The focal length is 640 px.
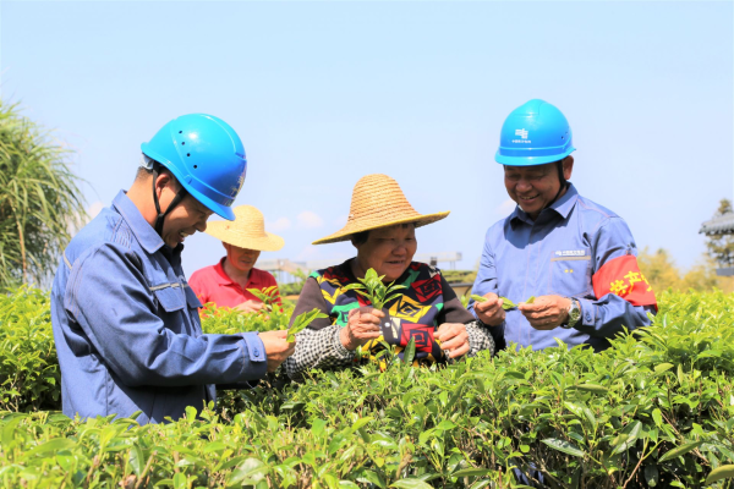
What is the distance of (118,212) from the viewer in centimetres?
268

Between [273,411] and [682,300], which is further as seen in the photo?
[682,300]

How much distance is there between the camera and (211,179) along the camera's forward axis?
2.72 meters

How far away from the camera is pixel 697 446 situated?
7.70ft

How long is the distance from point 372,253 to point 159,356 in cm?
147

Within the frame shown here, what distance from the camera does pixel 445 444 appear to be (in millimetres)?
2219

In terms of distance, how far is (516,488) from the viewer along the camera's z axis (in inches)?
87.7

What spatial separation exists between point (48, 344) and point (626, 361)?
3052 mm

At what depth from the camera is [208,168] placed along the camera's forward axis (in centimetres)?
272

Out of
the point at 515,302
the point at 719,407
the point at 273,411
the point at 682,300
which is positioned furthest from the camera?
the point at 682,300

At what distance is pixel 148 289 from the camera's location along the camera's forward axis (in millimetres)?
2592

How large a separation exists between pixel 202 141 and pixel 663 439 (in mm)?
2197

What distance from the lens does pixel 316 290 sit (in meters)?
3.52

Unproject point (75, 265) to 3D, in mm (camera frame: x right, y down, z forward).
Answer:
(-1109, 81, 2428)

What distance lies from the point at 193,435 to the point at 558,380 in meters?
1.32

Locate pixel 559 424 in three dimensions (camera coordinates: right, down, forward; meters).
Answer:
(0.70, 0.65, 2.31)

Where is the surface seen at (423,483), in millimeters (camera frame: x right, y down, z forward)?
(172, 725, 1936)

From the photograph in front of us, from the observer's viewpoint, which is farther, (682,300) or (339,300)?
(682,300)

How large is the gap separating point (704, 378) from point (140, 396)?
2.21 meters

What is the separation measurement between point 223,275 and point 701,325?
4752mm

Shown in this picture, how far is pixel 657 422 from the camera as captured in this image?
2.28m

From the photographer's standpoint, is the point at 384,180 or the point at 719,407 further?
the point at 384,180

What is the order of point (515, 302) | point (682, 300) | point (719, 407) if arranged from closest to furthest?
point (719, 407) → point (515, 302) → point (682, 300)
